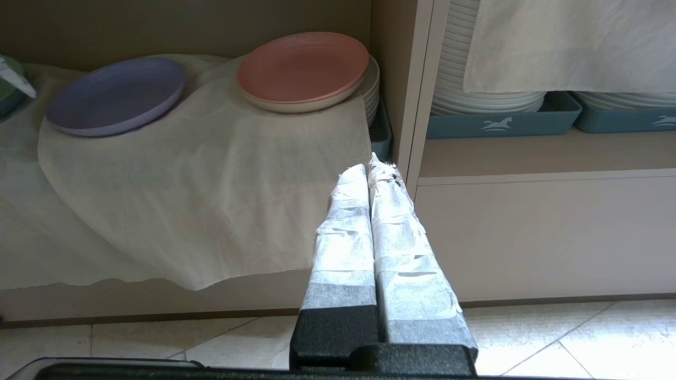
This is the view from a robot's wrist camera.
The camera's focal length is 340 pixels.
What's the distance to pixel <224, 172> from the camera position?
44.7 cm
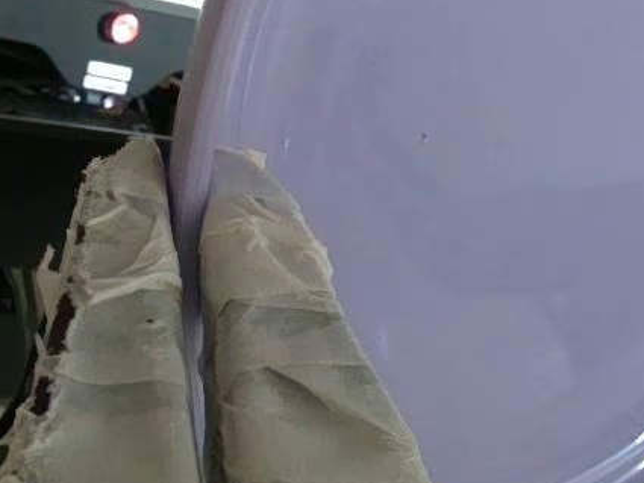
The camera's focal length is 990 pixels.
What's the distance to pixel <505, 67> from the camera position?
18.9 cm
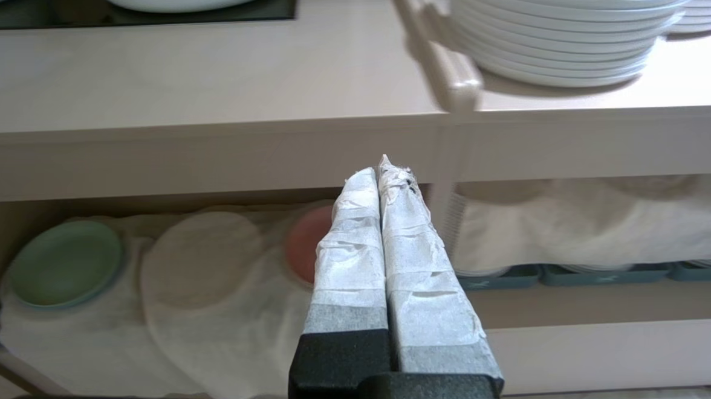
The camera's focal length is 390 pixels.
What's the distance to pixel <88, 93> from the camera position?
42.0 cm
